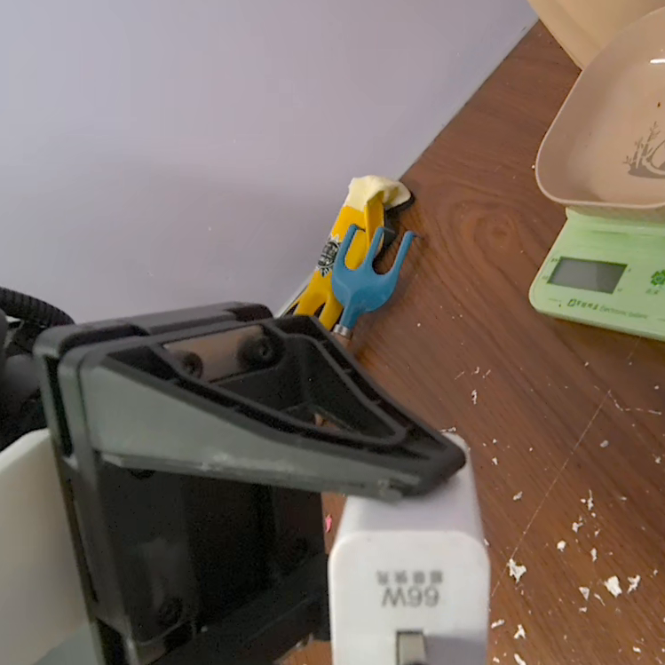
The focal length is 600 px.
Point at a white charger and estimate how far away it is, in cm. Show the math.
Position in the image: (410, 566)
Edges: (329, 615), (488, 607)
Size in pixels = √((488 - 329)² + (615 - 607)²) = 159 px
True size ≈ 2.8 cm
Distance = focal length · true size / size in pixels = 600 · 2.8 / 159 = 10.6 cm
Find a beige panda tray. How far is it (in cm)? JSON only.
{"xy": [659, 133], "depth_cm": 38.2}
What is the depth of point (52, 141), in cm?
53.8
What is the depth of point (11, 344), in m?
0.199
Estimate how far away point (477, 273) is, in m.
0.492
